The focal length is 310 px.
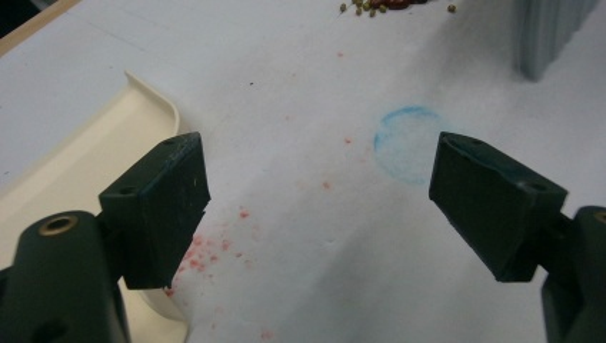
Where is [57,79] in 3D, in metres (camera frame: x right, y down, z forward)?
(-0.213, -0.080, 0.267)

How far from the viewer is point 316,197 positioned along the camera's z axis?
0.160 meters

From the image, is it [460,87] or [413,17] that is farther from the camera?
[413,17]

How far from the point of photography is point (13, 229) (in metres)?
0.188

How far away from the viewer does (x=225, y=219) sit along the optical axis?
16.5cm

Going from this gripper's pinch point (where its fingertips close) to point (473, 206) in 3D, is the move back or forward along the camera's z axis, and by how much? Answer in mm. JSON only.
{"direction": "back", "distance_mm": 22}

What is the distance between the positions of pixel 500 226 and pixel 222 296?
119mm

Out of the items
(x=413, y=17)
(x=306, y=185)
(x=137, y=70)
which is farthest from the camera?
(x=137, y=70)

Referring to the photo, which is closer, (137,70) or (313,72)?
(313,72)

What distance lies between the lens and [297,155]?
17.6cm

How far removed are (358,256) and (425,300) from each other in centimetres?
3.2

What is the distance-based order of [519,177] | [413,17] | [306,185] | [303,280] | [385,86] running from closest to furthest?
[519,177]
[303,280]
[306,185]
[385,86]
[413,17]

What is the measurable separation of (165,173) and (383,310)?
0.334 ft

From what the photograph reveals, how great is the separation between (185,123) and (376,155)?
0.127m

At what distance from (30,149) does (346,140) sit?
23.1 centimetres

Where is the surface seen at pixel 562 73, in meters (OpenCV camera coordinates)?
(0.141, -0.054, 0.168)

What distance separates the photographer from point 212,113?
0.207 meters

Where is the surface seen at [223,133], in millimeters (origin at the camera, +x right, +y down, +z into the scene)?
(-50, -24, 196)

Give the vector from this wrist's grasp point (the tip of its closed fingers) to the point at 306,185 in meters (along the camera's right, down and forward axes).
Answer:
(-0.003, 0.012, 0.057)

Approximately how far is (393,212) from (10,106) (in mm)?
320

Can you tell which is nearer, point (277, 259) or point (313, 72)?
point (277, 259)

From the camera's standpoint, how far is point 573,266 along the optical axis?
0.063 m

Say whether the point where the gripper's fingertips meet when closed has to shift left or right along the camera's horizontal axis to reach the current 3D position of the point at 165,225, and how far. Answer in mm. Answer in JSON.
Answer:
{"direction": "left", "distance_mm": 40}

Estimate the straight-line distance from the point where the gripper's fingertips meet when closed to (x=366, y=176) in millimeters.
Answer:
60

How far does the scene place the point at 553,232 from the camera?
0.070m

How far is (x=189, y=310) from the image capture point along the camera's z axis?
14.4 cm

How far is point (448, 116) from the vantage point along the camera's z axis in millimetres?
169
